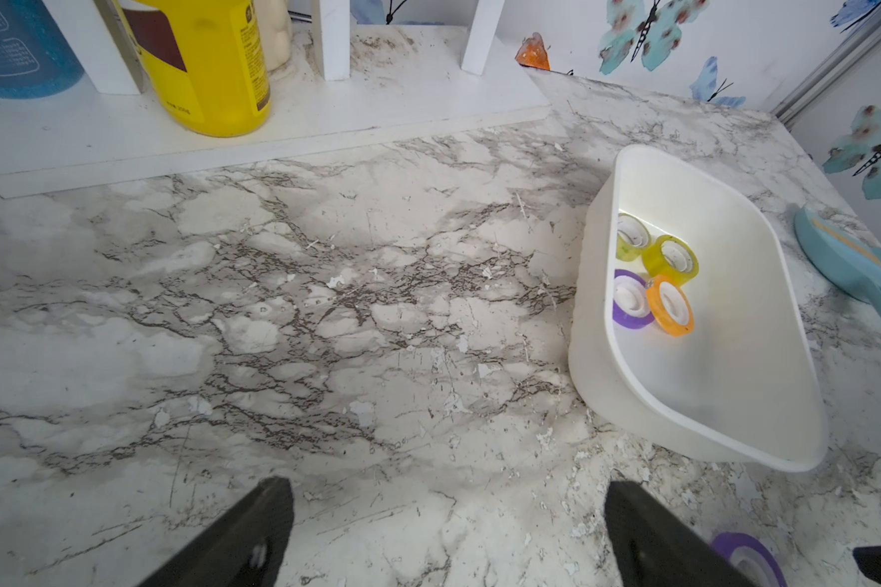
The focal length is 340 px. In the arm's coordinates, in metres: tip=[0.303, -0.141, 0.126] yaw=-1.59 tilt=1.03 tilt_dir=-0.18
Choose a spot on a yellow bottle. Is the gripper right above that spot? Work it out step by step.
Yellow bottle: pixel (195, 40)
Going straight down, the gripper lands at: (395, 507)
Offset right in the picture ≈ -0.142 m
Offset up in the picture ≈ 0.214 m
Picture right, in the arm's axes = (cos(yaw), sin(yaw)) = (cos(-1.59), sin(-1.59)) = (-0.019, -1.000)
Picture up, in the arm's axes = (-sin(yaw), cos(yaw)) = (1.000, -0.019)
Move = offset right · picture right + offset up · picture up = -0.142 · (-0.019, -1.000) + 0.214 · (1.000, -0.019) = (0.217, 0.138) m
Target = tip + move = (0.303, -0.141) + (0.217, 0.138) = (0.520, -0.003) m
Distance to move = √(0.217² + 0.138²) = 0.257 m
Lined up (within 0.02 m)? 0.257 ≥ 0.02, so no
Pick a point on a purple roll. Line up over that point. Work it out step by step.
Purple roll: pixel (631, 308)
Going straight down, the gripper lands at: (395, 507)
Offset right in the picture ≈ 0.189 m
Offset up in the picture ≈ 0.140 m
Picture right, in the arm's axes = (cos(yaw), sin(yaw)) = (cos(-1.59), sin(-1.59)) = (-0.019, -1.000)
Picture up, in the arm's axes = (-sin(yaw), cos(yaw)) = (1.000, -0.019)
Move = offset right · picture right + offset up · picture up = 0.189 · (-0.019, -1.000) + 0.140 · (1.000, -0.019) = (0.136, -0.192) m
Target = tip + move = (0.303, -0.141) + (0.136, -0.192) = (0.439, -0.333) m
Distance to move = √(0.136² + (-0.192)²) = 0.235 m
Already lined up (within 0.02 m)? 0.235 ≥ 0.02, so no
